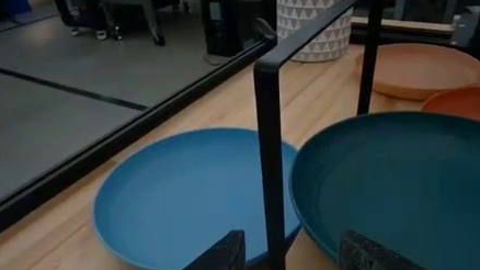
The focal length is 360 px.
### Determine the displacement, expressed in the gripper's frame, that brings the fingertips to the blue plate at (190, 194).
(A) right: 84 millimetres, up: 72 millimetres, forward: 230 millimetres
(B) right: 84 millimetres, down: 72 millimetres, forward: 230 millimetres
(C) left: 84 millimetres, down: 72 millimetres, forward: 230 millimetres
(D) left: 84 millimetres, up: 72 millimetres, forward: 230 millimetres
C

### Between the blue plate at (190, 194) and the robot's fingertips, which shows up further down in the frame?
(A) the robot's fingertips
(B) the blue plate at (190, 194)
A

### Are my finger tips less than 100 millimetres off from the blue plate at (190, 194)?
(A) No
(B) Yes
A

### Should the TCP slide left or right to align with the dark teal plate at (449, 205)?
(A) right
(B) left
A

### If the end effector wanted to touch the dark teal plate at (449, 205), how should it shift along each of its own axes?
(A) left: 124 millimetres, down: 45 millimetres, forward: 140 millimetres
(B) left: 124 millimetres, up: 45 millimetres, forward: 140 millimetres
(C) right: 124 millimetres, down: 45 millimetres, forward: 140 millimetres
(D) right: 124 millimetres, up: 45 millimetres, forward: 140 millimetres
C

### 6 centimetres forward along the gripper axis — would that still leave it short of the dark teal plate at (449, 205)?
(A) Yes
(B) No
A

